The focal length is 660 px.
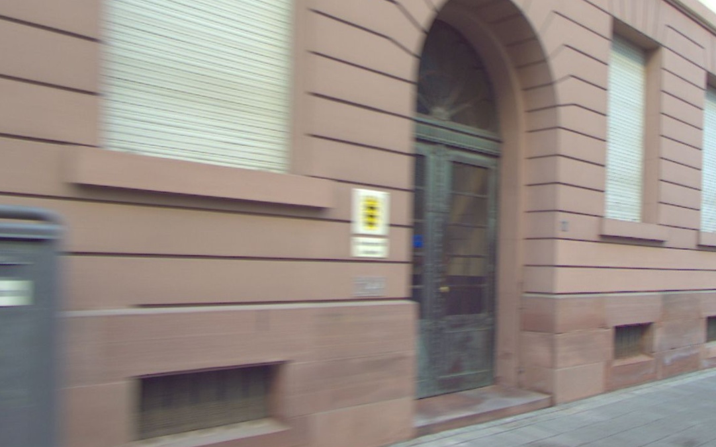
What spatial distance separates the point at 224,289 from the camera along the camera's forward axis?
4.06 meters

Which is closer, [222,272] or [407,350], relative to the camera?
[222,272]

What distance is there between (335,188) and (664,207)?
17.3 ft

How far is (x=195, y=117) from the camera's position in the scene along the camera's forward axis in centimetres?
421

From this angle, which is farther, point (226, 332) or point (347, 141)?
point (347, 141)

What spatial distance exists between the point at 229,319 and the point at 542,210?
12.5 ft

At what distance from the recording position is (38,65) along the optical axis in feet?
11.2

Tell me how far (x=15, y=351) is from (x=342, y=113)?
2.64 m

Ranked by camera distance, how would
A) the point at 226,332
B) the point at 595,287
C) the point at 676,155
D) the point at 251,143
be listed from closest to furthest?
1. the point at 226,332
2. the point at 251,143
3. the point at 595,287
4. the point at 676,155

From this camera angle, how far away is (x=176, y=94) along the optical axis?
13.6 feet

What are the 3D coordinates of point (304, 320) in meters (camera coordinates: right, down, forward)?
(-0.35, 0.62, 4.36)

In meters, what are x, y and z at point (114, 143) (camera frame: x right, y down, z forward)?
(-1.39, -0.44, 3.92)

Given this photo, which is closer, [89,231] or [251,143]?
[89,231]

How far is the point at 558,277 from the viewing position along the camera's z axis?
6461mm

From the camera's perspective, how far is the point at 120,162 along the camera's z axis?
3613 millimetres

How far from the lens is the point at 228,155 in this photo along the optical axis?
4.38 meters

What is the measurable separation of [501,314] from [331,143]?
3110 millimetres

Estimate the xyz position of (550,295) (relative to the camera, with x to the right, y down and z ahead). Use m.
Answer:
(1.93, 0.70, 6.45)

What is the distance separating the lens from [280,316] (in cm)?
425

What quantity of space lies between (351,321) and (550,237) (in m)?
2.83

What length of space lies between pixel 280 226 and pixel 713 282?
24.2 feet

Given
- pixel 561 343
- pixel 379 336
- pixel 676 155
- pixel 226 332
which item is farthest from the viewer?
pixel 676 155

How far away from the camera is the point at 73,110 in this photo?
3.52 meters
